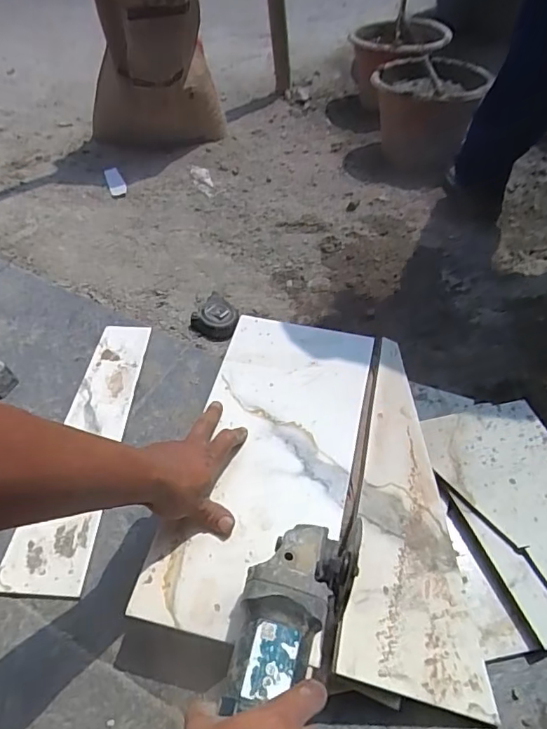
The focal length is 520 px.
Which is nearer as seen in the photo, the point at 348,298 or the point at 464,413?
the point at 464,413

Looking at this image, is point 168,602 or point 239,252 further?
point 239,252

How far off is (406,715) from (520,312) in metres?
0.63

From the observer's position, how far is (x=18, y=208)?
1.17 meters

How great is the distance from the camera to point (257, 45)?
1775mm

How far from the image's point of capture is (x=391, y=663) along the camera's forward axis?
484 mm

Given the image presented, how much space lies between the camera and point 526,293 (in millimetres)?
906

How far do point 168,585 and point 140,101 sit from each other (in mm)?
1156

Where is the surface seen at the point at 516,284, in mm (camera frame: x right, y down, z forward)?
(434, -142, 924)

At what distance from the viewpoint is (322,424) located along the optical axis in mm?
619

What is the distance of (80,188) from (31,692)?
41.33 inches

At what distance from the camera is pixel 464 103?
108.2cm

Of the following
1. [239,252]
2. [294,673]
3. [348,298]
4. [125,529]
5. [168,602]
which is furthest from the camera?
[239,252]

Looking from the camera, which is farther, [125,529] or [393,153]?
[393,153]

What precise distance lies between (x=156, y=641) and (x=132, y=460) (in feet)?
0.84

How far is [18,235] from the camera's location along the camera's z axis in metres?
1.07

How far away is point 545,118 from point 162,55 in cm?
80.4

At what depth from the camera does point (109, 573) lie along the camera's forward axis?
1.972 ft

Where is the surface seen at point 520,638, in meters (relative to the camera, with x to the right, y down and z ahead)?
(0.254, 0.283, 0.534)

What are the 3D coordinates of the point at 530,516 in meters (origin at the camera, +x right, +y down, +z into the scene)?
(0.298, 0.176, 0.601)

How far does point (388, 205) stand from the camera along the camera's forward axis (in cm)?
115.6

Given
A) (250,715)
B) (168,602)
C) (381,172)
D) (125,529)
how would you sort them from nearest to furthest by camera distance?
(250,715) < (168,602) < (125,529) < (381,172)

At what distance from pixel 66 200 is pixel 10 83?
3.663 feet
